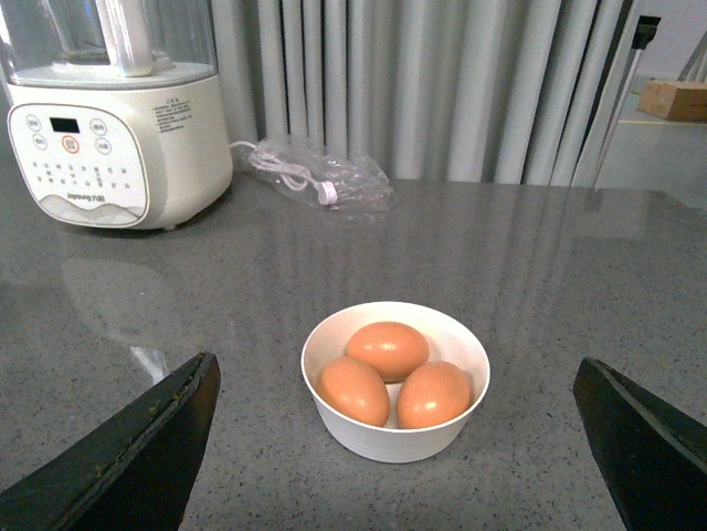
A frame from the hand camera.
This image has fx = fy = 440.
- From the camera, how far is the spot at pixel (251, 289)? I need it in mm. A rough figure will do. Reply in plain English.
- Approximately 425 millimeters.
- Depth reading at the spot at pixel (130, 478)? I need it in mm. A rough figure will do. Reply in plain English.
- Roughly 68 millimeters from the viewpoint.
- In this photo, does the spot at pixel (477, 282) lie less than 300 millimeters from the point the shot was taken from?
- no
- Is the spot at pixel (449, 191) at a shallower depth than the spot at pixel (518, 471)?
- no
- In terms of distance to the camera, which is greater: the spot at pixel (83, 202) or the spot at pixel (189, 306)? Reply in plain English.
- Farther: the spot at pixel (83, 202)
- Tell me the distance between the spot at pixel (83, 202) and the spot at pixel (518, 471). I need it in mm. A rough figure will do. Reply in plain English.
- ~489 millimeters
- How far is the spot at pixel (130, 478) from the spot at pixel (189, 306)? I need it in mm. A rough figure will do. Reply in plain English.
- I get 350 millimeters.
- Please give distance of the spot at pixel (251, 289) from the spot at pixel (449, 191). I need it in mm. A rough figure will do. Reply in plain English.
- Around 366 millimeters.
